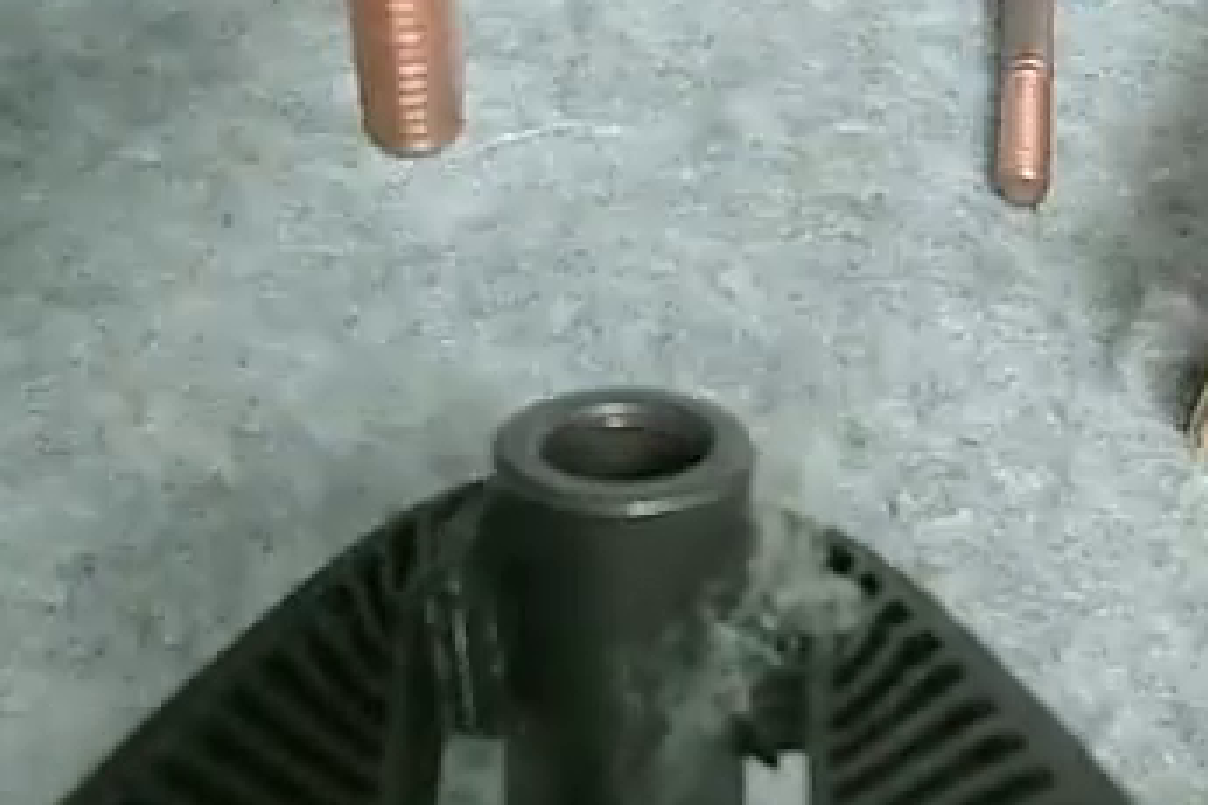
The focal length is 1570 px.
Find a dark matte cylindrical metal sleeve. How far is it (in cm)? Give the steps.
Position in the image: (621, 656)
Edges: (505, 656), (733, 656)
Apparent span = 733 - 505 = 228 px
Actual span ≈ 1.6 cm
Depth = focal length * actual span / apparent span = 1570 * 1.6 / 228 = 11.0 cm
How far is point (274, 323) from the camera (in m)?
0.243
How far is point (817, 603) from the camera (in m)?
0.105
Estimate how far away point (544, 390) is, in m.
0.240
